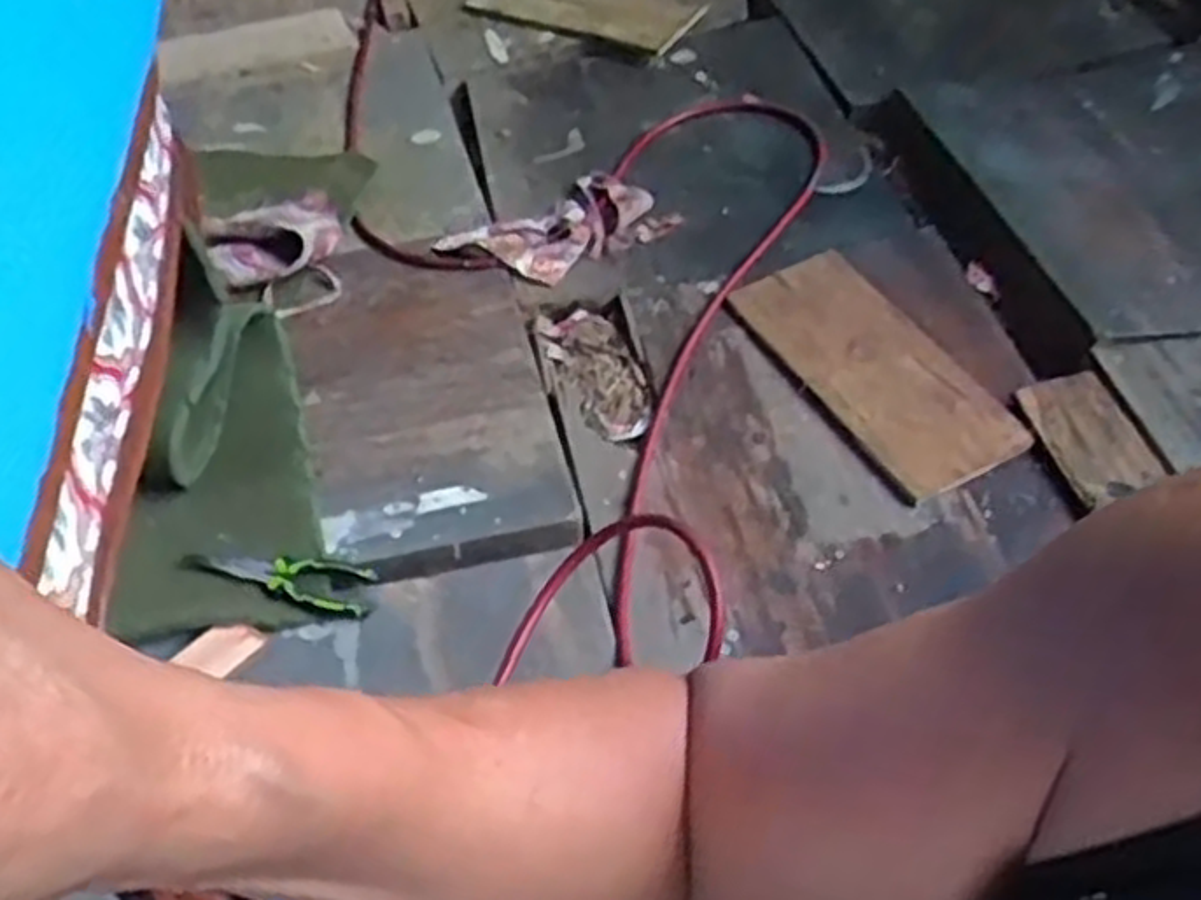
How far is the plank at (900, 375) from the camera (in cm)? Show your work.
Edge pixels: (777, 271), (980, 476)
Real size parallel to the image plane ≈ 35.2 cm
Apparent size = sqrt((980 - 777)^2 + (476 - 271)^2) = 289 px
Focal length ≈ 1150 px
Depth = focal length * real size / apparent size = 1150 * 35.2 / 289 = 140.1 cm
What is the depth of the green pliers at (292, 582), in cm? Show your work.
Edge pixels: (185, 566), (367, 606)
Real size parallel to the image plane ≈ 19.4 cm
Apparent size = sqrt((367 - 185)^2 + (606 - 566)^2) = 186 px
Depth = focal length * real size / apparent size = 1150 * 19.4 / 186 = 119.9 cm
